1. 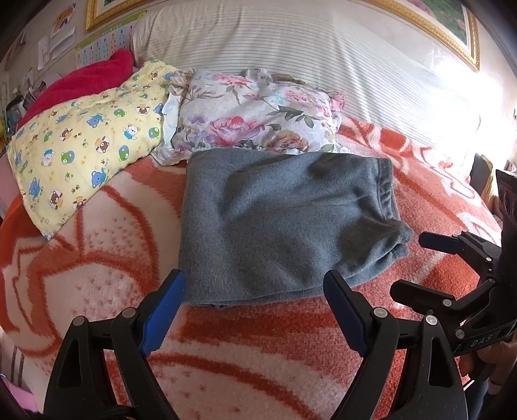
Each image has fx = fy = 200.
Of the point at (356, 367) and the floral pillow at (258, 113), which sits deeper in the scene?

the floral pillow at (258, 113)

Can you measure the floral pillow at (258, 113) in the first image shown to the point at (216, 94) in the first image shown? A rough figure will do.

about 12 cm

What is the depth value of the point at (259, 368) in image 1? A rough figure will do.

about 17 cm

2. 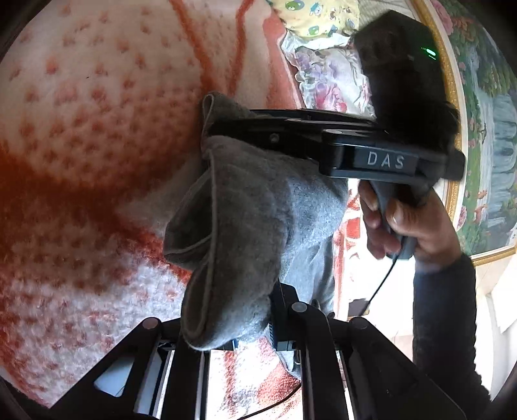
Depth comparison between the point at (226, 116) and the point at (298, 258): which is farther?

the point at (298, 258)

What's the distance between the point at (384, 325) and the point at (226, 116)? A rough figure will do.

about 246 cm

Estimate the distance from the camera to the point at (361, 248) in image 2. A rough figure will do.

about 85 cm

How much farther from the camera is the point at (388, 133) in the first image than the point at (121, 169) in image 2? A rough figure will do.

46 cm

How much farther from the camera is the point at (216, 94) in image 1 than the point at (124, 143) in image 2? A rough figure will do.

33 cm

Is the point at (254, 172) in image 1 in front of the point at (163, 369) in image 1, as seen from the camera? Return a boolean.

false

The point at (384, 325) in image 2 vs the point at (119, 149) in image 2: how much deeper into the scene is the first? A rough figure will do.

about 156 cm

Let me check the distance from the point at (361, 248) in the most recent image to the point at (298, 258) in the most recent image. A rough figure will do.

about 75 cm

